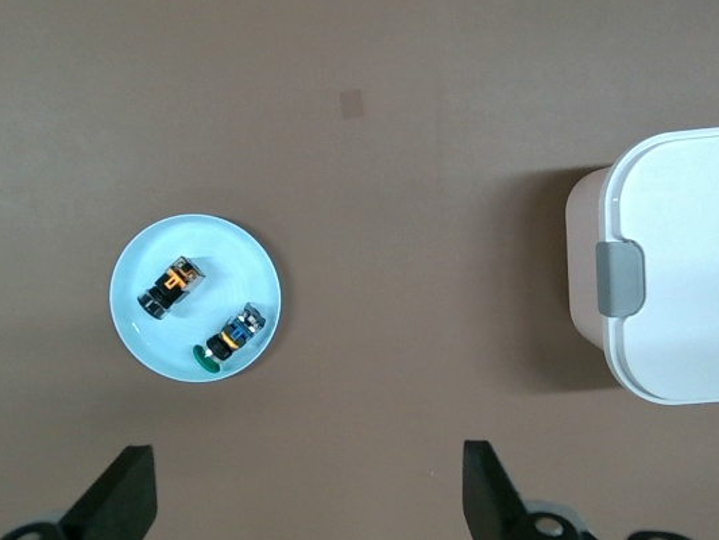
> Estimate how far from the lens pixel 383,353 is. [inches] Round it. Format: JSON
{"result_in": 24}
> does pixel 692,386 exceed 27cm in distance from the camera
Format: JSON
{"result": true}
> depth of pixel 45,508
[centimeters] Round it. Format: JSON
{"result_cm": 61}
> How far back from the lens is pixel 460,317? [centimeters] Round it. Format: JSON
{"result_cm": 61}
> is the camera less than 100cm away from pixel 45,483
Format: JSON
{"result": true}
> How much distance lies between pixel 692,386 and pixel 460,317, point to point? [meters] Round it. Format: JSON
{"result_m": 0.23}
